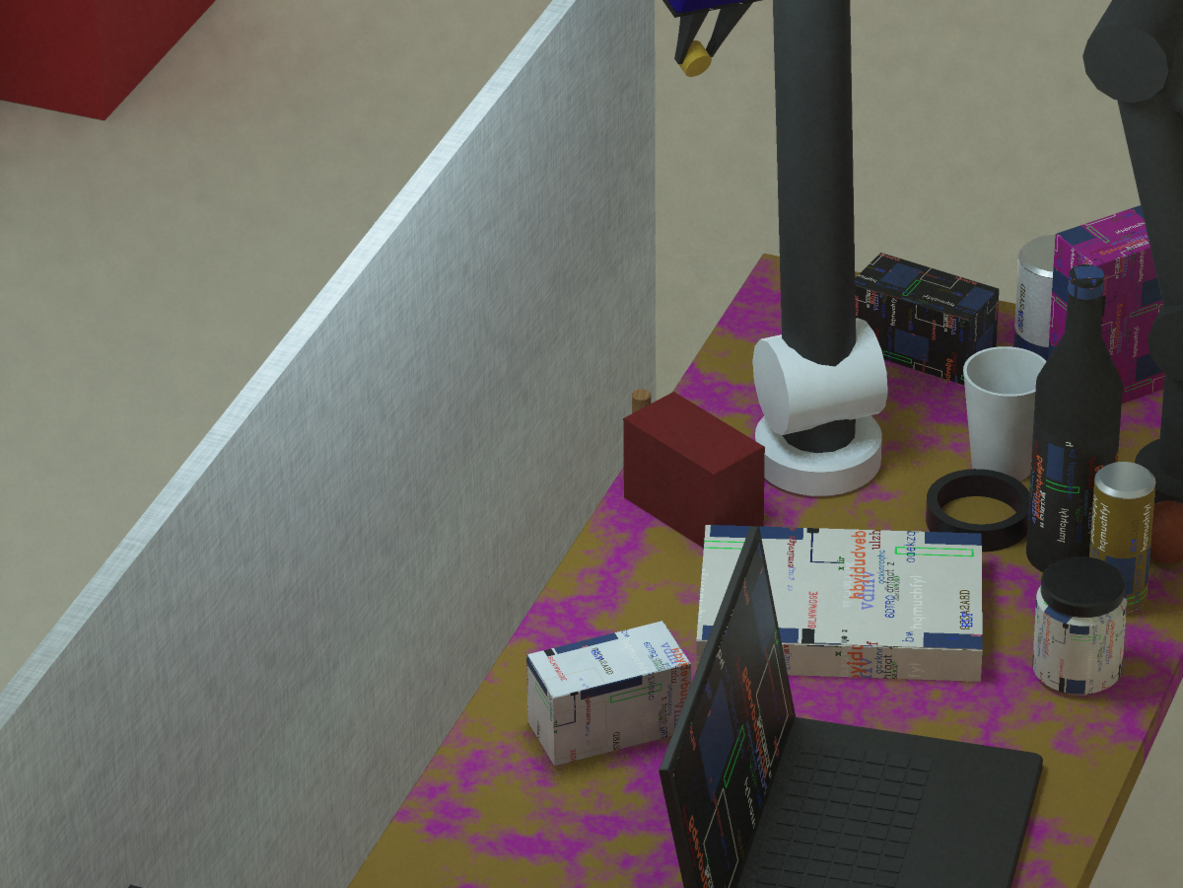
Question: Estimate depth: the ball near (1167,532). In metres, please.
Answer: 3.88 m, roughly.

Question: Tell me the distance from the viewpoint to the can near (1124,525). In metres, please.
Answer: Looks like 3.80 m.

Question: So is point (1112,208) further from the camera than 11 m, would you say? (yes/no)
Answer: no

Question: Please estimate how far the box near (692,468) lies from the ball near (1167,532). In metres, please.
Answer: Somewhere around 0.43 m.

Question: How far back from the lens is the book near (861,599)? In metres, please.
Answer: It's about 3.82 m away.

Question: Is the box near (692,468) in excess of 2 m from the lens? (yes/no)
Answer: yes

